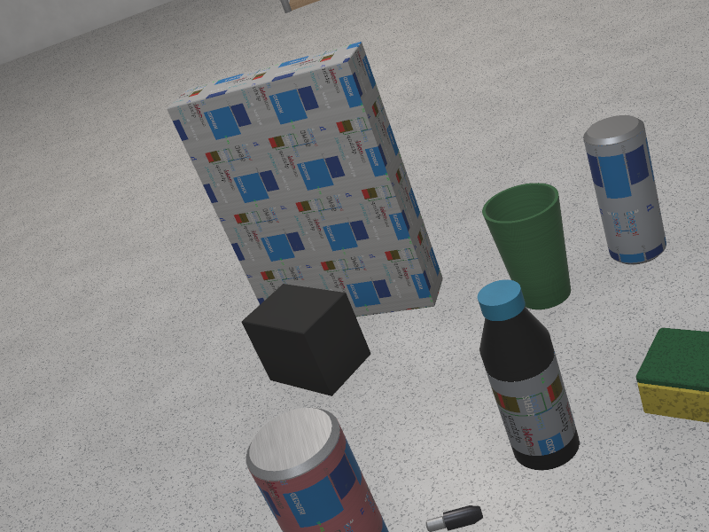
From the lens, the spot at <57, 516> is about 772 mm away.
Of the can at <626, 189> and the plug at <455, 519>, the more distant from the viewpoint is the can.
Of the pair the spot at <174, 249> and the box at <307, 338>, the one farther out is the spot at <174, 249>.
